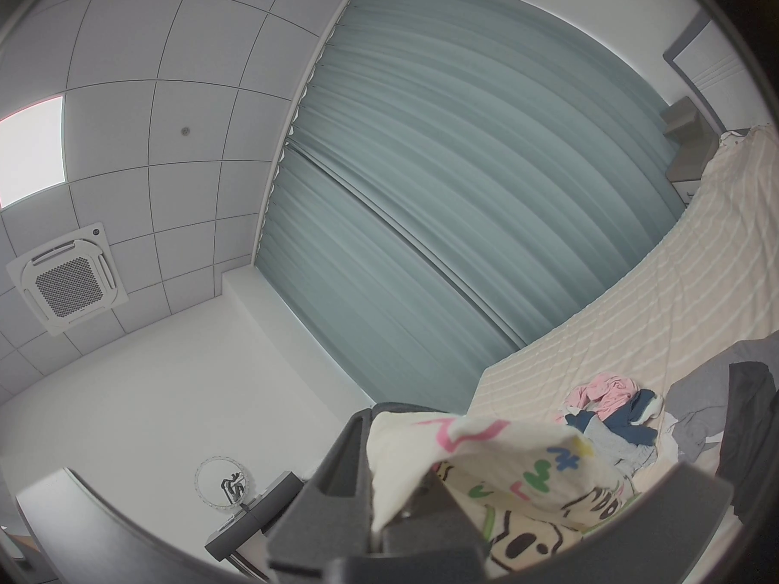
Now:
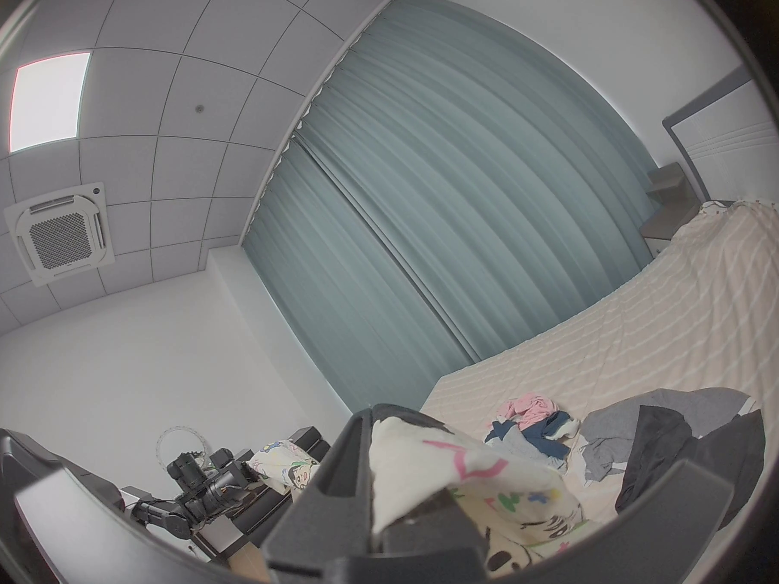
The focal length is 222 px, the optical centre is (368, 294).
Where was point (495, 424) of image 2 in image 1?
[568, 417]
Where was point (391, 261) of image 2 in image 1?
[412, 253]
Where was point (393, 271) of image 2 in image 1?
[416, 263]
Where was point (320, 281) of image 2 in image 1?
[340, 286]
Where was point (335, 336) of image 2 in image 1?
[364, 342]
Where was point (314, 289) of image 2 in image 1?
[335, 296]
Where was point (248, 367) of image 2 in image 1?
[278, 387]
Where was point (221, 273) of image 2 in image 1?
[238, 295]
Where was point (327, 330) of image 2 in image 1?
[355, 337]
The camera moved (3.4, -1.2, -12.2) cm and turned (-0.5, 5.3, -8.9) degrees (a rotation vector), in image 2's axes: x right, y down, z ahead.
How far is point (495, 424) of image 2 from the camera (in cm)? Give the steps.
In image 1: (568, 417)
Lens distortion: too large to triangulate
Estimated depth: about 58.2 cm
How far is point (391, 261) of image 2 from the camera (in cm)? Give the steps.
In image 1: (412, 253)
Lens distortion: small
Without the rotation = (412, 253) rotated by (0.5, -5.3, 8.9) degrees = (397, 257)
Parallax in x = 397 - 391 = 6 px, too small to triangulate
Estimated depth: about 162.6 cm
